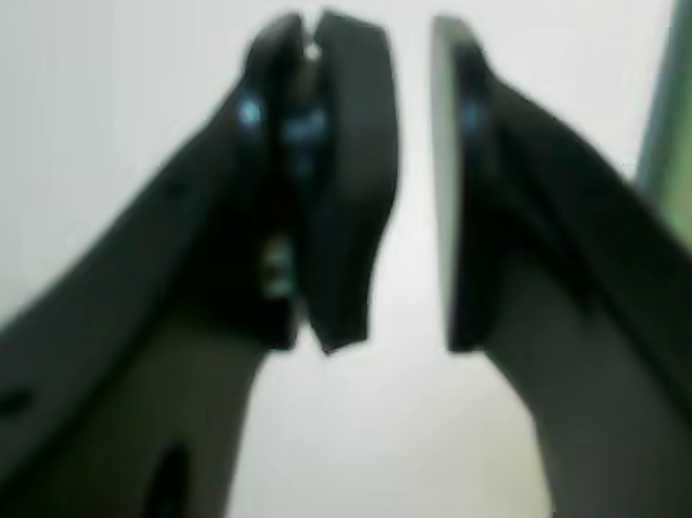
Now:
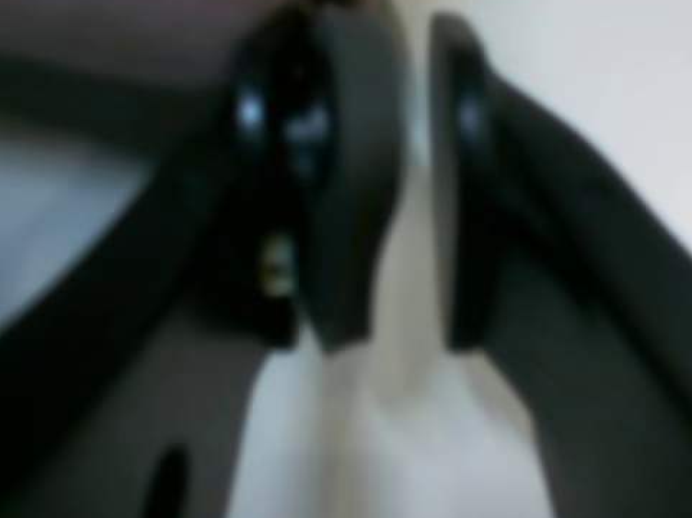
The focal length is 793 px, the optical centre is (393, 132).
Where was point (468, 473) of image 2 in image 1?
out of view
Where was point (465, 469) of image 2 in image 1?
out of view
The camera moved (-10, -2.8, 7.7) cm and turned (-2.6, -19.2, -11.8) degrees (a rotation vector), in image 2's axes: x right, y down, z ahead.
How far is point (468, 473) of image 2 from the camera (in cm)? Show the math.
Match in image 1: out of view, so can't triangulate
Depth by eye: about 13.3 cm
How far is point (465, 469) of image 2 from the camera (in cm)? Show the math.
Match in image 1: out of view, so can't triangulate
Depth by eye: about 13.3 cm
